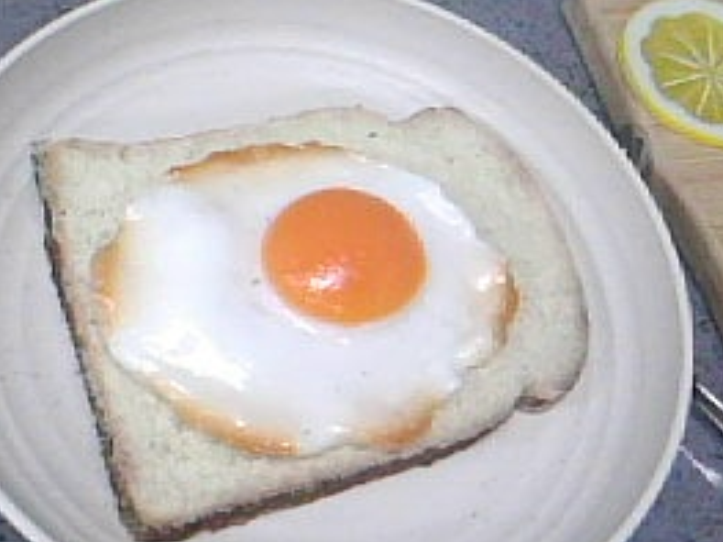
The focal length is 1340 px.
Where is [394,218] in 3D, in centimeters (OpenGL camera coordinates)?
(0.9, 1.4, -34.9)

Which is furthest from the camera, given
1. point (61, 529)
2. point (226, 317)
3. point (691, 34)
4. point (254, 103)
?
point (691, 34)

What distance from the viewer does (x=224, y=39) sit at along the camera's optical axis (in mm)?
391

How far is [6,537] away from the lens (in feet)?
1.027

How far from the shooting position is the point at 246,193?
34.6 cm

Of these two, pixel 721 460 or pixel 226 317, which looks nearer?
pixel 226 317

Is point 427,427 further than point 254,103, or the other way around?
point 254,103

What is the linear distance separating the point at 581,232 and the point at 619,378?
1.75 inches

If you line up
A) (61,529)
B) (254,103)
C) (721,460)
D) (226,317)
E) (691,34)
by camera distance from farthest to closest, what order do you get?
(691,34)
(254,103)
(721,460)
(226,317)
(61,529)

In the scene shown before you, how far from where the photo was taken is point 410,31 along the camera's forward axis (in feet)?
1.302

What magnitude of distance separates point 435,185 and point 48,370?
0.368 feet

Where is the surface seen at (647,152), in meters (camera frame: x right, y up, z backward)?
(0.085, 0.035, -0.401)

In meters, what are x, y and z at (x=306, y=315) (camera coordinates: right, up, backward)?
(-0.013, -0.011, -0.332)

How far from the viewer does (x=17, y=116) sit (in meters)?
0.356

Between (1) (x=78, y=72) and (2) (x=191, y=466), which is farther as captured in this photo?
(1) (x=78, y=72)

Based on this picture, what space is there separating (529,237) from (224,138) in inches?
3.44

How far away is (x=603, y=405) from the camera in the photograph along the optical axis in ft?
1.171

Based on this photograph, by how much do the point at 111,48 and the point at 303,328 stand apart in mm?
105

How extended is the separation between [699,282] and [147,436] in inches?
6.64

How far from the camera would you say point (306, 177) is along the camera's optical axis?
35.4 centimetres

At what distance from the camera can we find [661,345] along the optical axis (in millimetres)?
359

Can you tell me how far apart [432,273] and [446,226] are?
0.67 inches

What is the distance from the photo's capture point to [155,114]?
38.0cm
